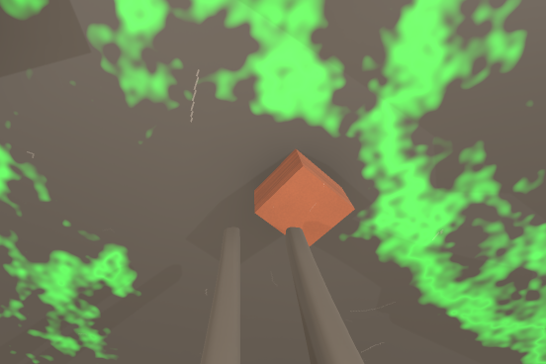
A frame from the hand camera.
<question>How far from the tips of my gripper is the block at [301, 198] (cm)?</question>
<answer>approximately 2.2 cm</answer>
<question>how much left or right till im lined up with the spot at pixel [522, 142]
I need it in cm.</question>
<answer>right: 11.6 cm</answer>
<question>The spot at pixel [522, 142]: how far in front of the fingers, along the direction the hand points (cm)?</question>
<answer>approximately 2.6 cm</answer>
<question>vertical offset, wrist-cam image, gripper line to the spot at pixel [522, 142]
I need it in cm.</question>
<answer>up: 3.0 cm</answer>
